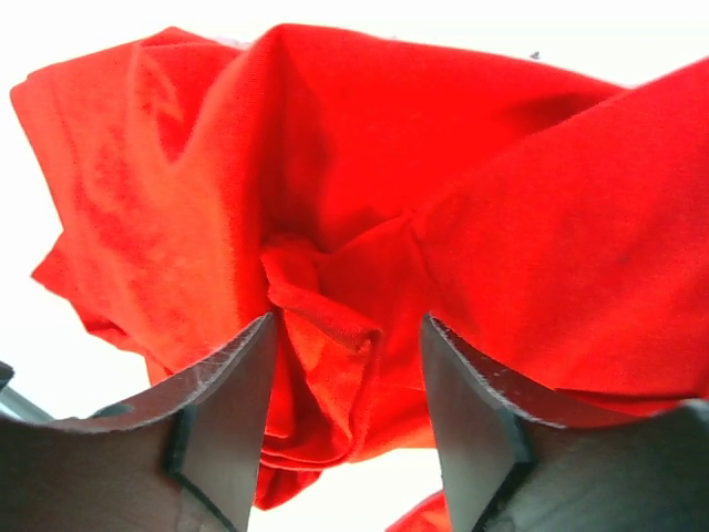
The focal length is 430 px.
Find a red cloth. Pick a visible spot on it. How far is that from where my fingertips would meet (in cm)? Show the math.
Where the fingertips would meet: pixel (346, 327), depth ≈ 14.9 cm
Red cloth: pixel (352, 183), depth ≈ 17.1 cm
Forward = object depth - fingertip depth = 17.1 - 14.9 = 2.2 cm
Right of the fingertips ≈ 0.2 cm
Down from the fingertips ≈ -5.4 cm
Total distance = sqrt(forward^2 + right^2 + down^2) = sqrt(2.2^2 + 0.2^2 + (-5.4)^2) = 5.8 cm
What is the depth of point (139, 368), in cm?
29.9
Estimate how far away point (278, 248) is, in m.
0.169
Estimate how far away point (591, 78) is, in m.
0.137
